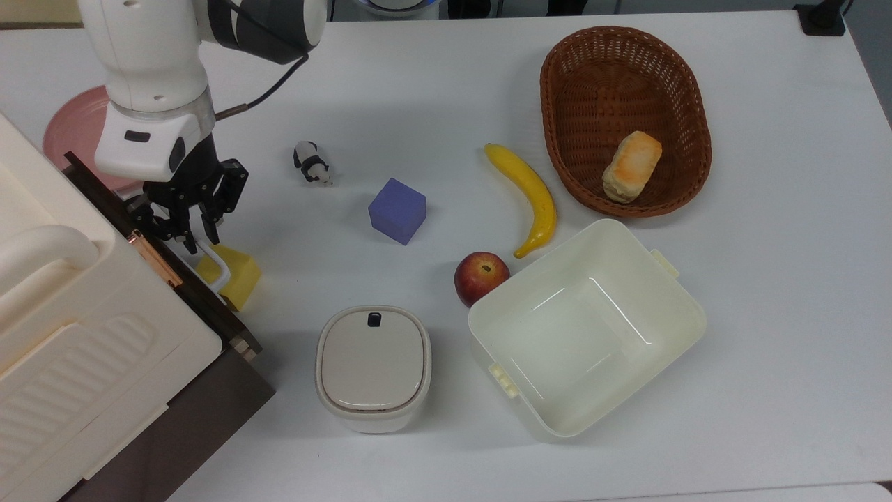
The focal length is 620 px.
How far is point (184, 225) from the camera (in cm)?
69.7
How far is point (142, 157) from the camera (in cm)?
54.0
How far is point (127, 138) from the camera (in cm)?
54.7
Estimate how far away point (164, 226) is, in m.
0.680
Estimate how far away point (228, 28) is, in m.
0.561
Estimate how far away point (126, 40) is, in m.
0.492
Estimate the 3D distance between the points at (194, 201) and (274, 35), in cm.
22.6
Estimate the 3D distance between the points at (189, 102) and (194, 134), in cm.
3.2
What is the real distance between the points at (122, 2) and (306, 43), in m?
0.157
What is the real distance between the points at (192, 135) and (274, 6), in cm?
14.1
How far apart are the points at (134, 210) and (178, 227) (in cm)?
5.7
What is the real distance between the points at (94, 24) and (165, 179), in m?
0.133
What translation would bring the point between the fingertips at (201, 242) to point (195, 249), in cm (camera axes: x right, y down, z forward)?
-0.1, 0.9, -1.5
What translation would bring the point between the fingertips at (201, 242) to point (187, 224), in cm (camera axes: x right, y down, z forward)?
0.4, -1.9, -5.1
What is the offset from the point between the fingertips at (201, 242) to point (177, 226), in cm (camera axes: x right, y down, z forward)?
-0.7, -1.6, -5.3
